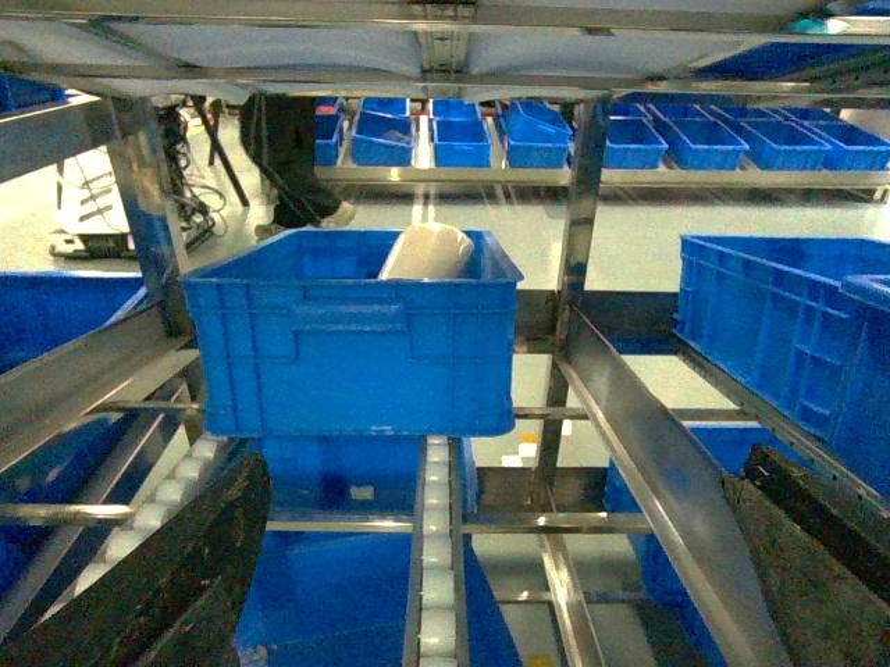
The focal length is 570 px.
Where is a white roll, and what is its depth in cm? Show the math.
Location: (427, 252)
Edges: (391, 251), (473, 251)
Span in the image = 473 - 391 = 82 px
True span ≈ 12.0 cm
Depth = focal length * true span / span in the image = 570 * 12.0 / 82 = 83.4 cm
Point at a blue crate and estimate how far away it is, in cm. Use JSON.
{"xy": [346, 335], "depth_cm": 53.0}
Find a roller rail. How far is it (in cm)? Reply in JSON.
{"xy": [438, 556], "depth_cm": 43.2}
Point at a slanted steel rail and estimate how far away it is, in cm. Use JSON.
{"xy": [655, 459], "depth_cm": 53.0}
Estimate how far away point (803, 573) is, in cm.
8.5
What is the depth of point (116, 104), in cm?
76.8
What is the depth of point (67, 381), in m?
0.634
